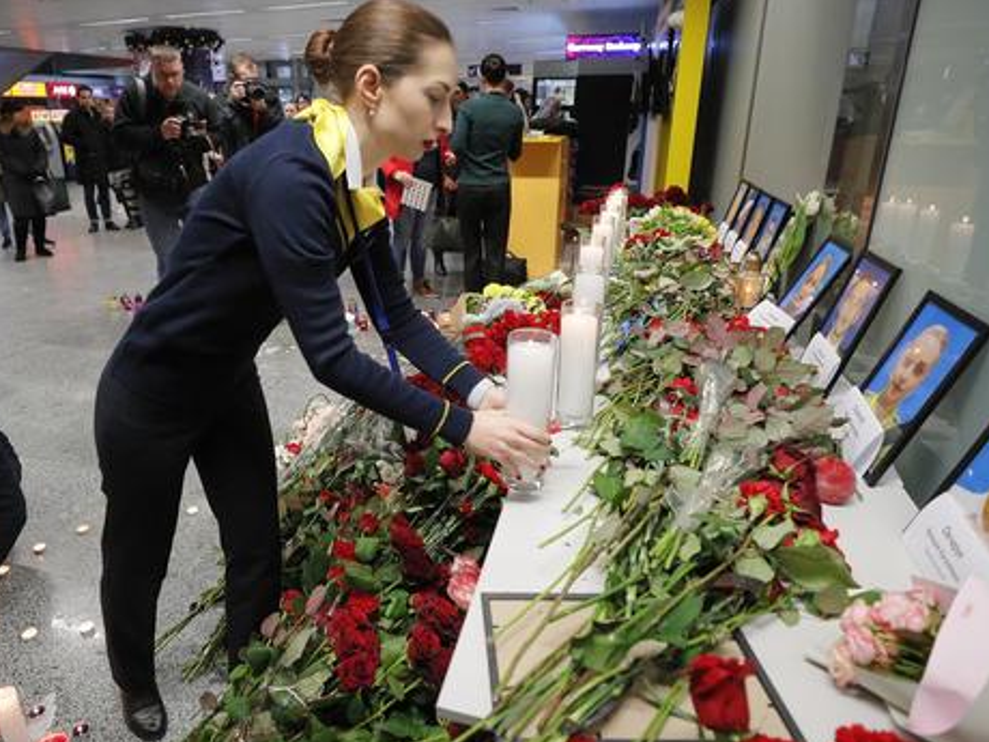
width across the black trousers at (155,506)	0.4m
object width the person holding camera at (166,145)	0.5m
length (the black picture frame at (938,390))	0.4m
